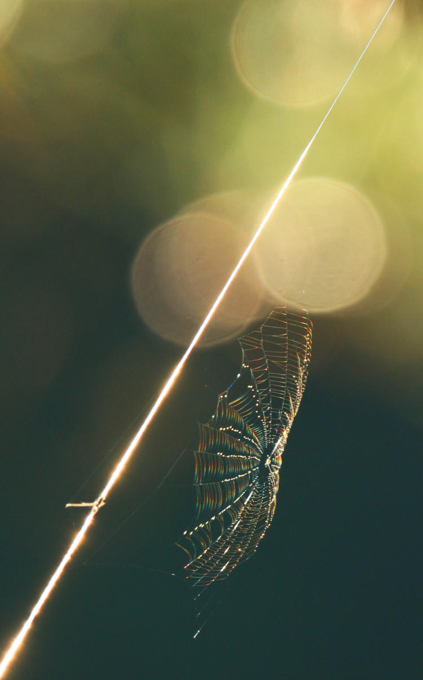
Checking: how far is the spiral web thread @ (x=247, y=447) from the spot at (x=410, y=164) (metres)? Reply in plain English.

Between the spiral web thread @ (x=247, y=447) and the spot at (x=410, y=164), the distance is 0.155 m.

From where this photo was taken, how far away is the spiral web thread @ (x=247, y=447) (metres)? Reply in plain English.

The z-distance from the camera to the spiral web thread @ (x=247, y=447) is 0.212 m.

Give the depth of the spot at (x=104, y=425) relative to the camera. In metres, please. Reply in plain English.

The distance between the lens and the spot at (x=104, y=425) is 0.178 m.

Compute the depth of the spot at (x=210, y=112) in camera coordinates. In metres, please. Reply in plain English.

Seen from the camera, the spot at (x=210, y=112) lies at a depth of 0.190 m.

